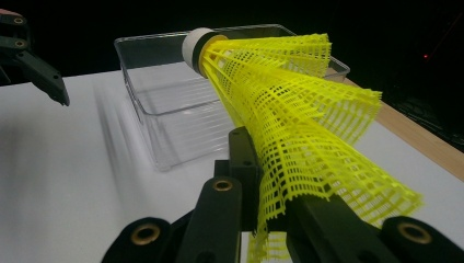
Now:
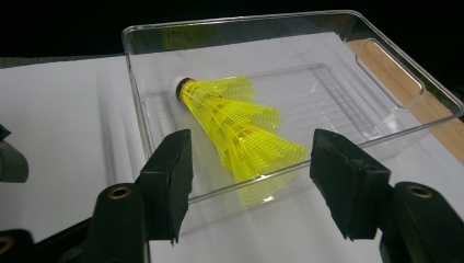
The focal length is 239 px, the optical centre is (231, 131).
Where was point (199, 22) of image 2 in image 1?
[167, 35]
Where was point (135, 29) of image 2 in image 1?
[122, 40]
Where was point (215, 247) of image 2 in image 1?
[190, 177]
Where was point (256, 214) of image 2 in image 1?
[220, 157]
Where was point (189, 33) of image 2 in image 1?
[161, 43]
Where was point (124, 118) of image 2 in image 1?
[116, 108]
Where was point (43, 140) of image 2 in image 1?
[55, 124]
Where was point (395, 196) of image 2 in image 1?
on the gripper
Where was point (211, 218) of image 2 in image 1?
[186, 161]
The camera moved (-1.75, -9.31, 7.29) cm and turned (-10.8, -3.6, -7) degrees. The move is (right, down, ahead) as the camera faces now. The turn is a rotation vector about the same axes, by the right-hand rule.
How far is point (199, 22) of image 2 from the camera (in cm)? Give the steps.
Match in image 1: (167, 35)
Lens distortion: small
Without the rotation = (167, 35) rotated by (10.8, 3.6, 7) degrees = (193, -28)
Disparity in y = -28 - 22 = -50 px
Pixels from centre = -28 - 131 = -159 px
Depth = (focal length * move down - pixels from centre * move ahead) / disparity = (239 * (-9.31) - (-159) * 7.29) / (-50) = (-2225.09 - (-1159.11)) / (-50) = -1065.98 / (-50) = 21.3 cm
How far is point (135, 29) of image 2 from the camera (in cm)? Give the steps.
Match in image 1: (122, 40)
Lens distortion: small
Without the rotation = (122, 40) rotated by (10.8, 3.6, 7) degrees = (145, -26)
Disparity in y = -26 - 29 = -55 px
Pixels from centre = -26 - 131 = -157 px
Depth = (focal length * move down - pixels from centre * move ahead) / disparity = (239 * (-9.31) - (-157) * 7.29) / (-55) = (-2225.09 - (-1144.53)) / (-55) = -1080.56 / (-55) = 19.6 cm
